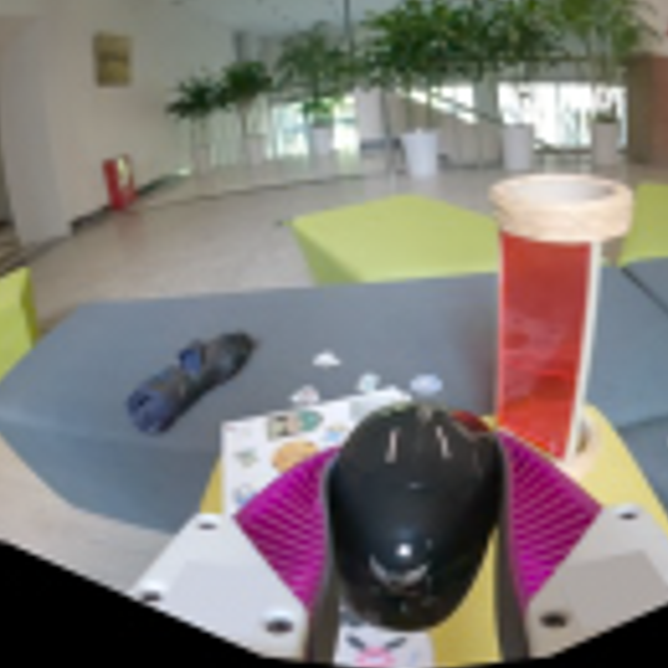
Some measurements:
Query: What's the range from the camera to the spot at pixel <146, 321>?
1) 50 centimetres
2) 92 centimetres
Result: 2)
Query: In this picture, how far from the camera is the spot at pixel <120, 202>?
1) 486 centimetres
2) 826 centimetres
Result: 1)
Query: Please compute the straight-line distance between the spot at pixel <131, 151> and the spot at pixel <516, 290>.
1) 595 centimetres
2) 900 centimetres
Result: 1)
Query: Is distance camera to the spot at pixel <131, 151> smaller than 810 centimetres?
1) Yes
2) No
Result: 1)
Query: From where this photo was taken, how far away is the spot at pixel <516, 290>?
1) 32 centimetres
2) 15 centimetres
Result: 1)
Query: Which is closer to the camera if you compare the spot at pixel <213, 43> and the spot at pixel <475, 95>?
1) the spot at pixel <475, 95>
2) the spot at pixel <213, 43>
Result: 1)
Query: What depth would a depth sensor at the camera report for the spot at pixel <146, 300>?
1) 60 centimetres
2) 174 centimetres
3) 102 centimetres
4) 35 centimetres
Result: 3)
